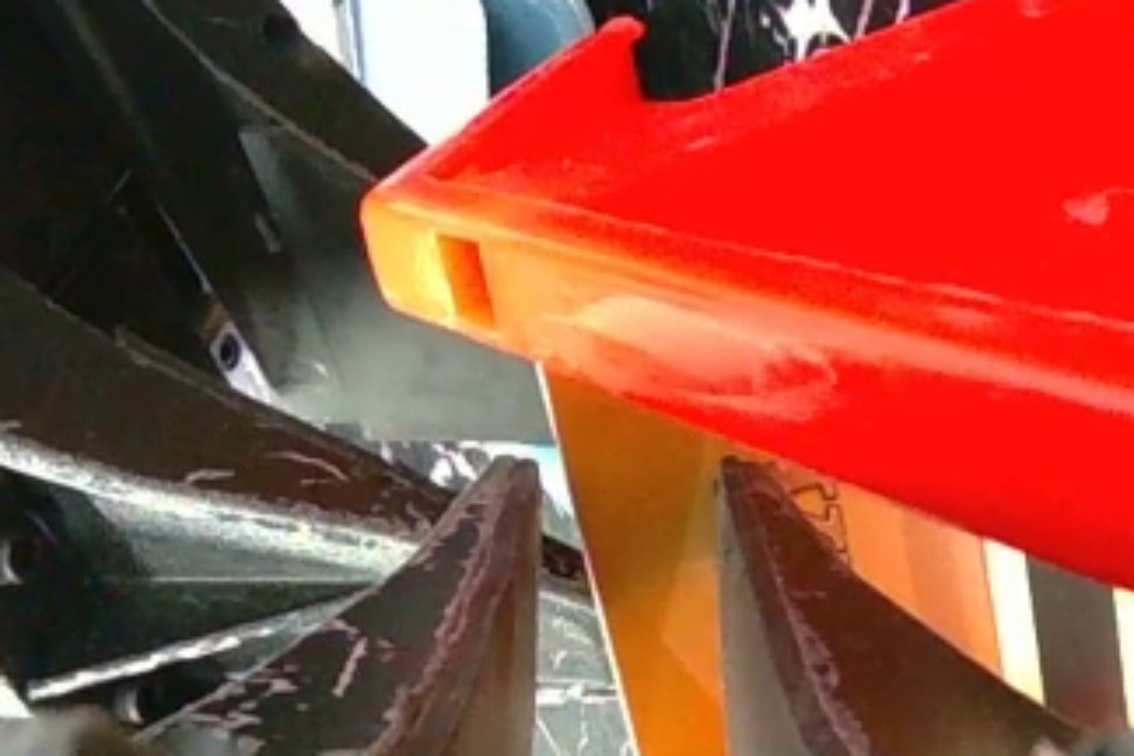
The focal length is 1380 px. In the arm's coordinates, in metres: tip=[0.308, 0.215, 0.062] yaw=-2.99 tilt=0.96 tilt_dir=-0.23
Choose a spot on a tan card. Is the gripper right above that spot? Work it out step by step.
Tan card: pixel (642, 582)
Going straight down, the gripper lands at: (954, 331)
Gap right in the picture ≈ 0.011 m, ignoring height (the point only appears left of the landing spot because of the viewpoint)
Gap up in the picture ≈ -0.001 m
Picture right, in the arm's axes = (cos(yaw), sin(yaw)) = (cos(-2.99), sin(-2.99)) = (-0.989, -0.151)
Picture up, in the arm's axes = (-sin(yaw), cos(yaw)) = (0.151, -0.989)
Move = gap right × picture right + gap up × picture up = 0.011 × (-0.989, -0.151) + (-0.001) × (0.151, -0.989) = (-0.011, -0.001) m
Target = tip + move = (0.308, 0.215) + (-0.011, -0.001) = (0.297, 0.214) m
Distance to move = √((-0.011)² + (-0.001)²) = 0.011 m
Lined up (within 0.02 m)? 0.011 < 0.02, so yes
